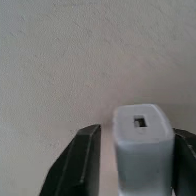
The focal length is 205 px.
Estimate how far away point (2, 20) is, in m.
0.093
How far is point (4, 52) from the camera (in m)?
0.098
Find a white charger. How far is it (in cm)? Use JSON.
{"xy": [142, 155], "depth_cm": 7.6}
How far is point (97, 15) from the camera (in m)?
0.089
